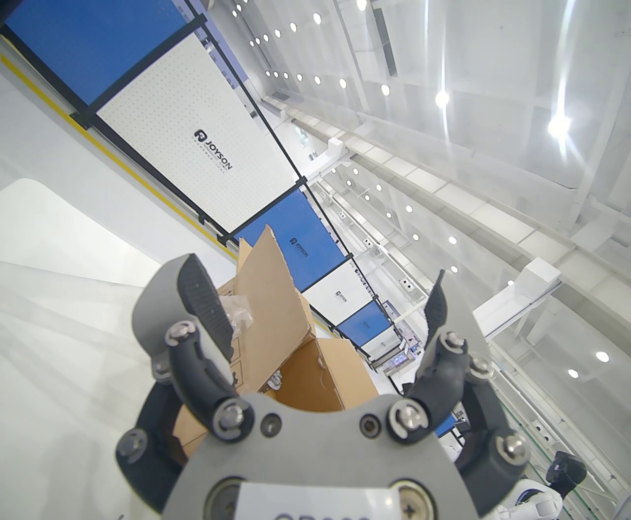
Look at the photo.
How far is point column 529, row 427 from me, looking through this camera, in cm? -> Approximately 625.8 centimeters.
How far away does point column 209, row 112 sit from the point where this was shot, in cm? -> Approximately 189.2 centimeters.
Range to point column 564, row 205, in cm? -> Approximately 461.8 centimeters.
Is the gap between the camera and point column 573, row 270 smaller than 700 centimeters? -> Yes.
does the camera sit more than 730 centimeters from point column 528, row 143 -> No.
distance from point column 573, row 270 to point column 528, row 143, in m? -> Approximately 2.780 meters.
